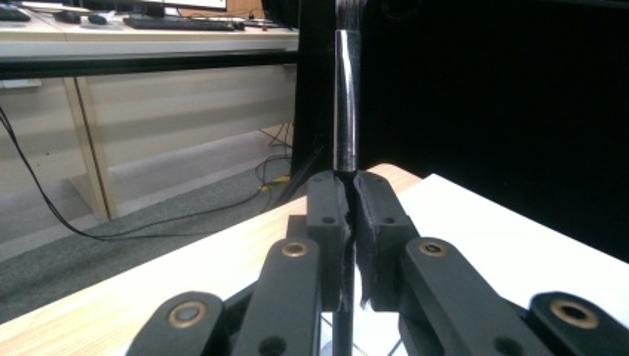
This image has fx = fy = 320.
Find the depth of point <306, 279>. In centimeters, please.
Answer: 6.1
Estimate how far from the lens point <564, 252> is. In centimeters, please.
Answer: 43.9
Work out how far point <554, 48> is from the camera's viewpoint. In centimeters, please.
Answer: 81.3
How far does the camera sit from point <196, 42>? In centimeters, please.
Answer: 123.1
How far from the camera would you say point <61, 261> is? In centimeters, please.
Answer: 115.6
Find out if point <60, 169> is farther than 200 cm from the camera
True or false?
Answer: False.
